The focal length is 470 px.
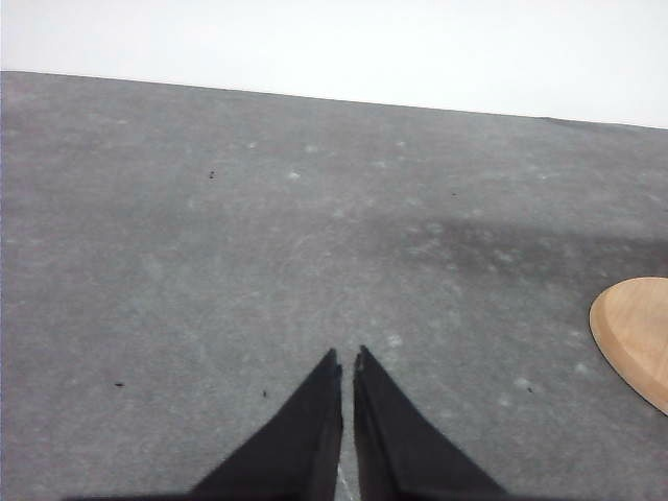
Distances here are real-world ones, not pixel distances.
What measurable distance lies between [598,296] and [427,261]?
13.0cm

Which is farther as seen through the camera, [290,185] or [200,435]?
[290,185]

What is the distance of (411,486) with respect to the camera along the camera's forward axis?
7.0 cm

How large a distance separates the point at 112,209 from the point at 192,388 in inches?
8.09

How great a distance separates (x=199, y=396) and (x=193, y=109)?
1.514 feet

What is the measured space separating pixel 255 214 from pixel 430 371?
0.680 feet

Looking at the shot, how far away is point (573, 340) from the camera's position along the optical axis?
314 millimetres

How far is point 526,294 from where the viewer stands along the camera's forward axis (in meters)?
0.351

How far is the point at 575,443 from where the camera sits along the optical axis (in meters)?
0.246

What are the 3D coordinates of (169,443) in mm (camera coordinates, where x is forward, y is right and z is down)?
(221, -83, 90)

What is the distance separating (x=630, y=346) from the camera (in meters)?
0.298

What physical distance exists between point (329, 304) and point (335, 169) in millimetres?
224

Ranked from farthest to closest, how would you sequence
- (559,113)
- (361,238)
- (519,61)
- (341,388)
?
(559,113), (519,61), (361,238), (341,388)

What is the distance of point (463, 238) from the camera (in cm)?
41.2

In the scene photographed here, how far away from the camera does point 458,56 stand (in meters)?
0.691

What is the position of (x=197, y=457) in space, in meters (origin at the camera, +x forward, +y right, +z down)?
(0.217, -0.068, 0.095)

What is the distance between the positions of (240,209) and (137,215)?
0.081 metres

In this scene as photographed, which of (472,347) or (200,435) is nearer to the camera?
(200,435)

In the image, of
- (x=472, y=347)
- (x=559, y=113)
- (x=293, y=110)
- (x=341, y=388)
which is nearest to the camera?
(x=341, y=388)

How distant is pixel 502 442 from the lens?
24.2cm

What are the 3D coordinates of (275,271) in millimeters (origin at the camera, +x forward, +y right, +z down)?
(341, -52, 16)

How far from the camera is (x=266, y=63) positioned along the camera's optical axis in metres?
0.677
